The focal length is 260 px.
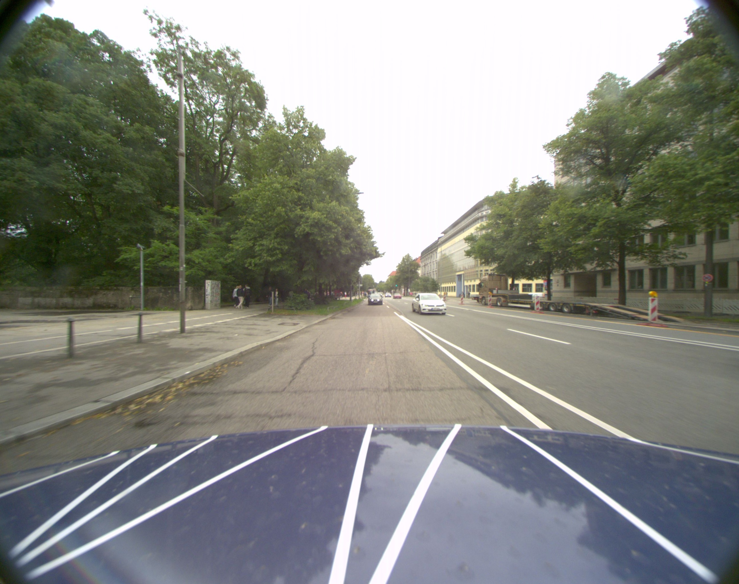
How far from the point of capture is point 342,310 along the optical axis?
21819mm

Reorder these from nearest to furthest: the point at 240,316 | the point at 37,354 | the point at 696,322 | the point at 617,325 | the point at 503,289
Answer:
the point at 696,322 < the point at 37,354 < the point at 617,325 < the point at 240,316 < the point at 503,289

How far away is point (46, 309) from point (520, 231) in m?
37.8

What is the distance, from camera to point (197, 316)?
1468cm

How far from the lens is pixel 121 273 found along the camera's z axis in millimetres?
18059

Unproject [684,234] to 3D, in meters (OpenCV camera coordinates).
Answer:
(26.31, -5.05, 21.75)

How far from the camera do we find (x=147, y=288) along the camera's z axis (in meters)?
18.3

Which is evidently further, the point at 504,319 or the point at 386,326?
the point at 504,319

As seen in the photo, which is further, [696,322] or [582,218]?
[582,218]

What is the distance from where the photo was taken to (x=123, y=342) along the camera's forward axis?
25.2 feet

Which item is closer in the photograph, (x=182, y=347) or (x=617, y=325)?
(x=182, y=347)

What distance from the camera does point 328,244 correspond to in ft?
52.3

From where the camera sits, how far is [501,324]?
38.8ft

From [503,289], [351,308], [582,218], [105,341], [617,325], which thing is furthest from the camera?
[503,289]

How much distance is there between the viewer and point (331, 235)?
1592 centimetres

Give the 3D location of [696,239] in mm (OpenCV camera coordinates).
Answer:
(26223, -4442, 20940)

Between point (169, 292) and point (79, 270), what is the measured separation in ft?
25.9

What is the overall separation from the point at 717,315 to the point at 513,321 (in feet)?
25.8

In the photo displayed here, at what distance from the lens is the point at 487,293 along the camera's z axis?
3090 cm

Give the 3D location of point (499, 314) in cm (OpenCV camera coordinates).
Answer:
(810, 125, 1633)

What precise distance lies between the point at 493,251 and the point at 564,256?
781cm

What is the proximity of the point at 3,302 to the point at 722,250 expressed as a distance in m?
49.6

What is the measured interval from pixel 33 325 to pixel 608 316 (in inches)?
1174
